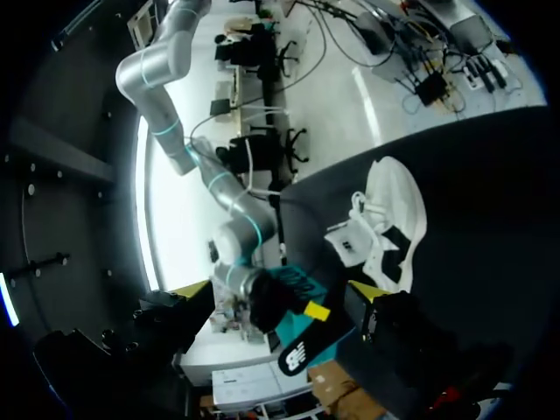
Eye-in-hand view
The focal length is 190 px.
camera-to-pixel (192, 230) distance - 2.90 m
d(pixel (230, 101), pixel (236, 123)) - 0.62 m
which nearer pixel (331, 131) vs pixel (230, 101) - pixel (331, 131)
